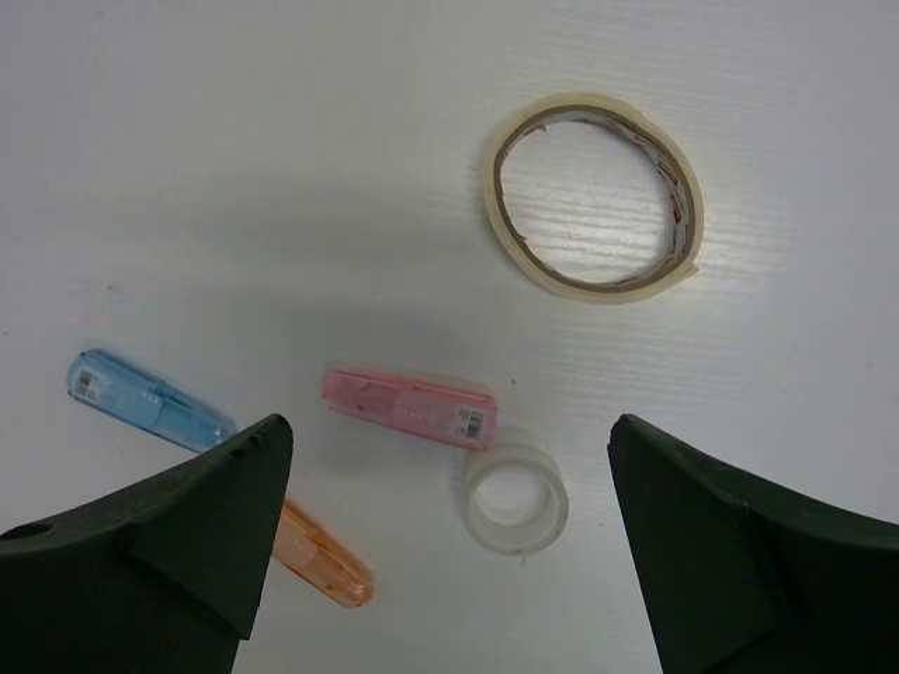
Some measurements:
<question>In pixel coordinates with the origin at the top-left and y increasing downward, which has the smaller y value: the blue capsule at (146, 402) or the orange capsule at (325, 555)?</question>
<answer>the blue capsule</answer>
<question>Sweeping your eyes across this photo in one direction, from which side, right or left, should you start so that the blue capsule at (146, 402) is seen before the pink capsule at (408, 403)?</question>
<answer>left</answer>
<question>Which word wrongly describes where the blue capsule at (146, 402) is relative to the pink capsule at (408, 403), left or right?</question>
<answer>right</answer>
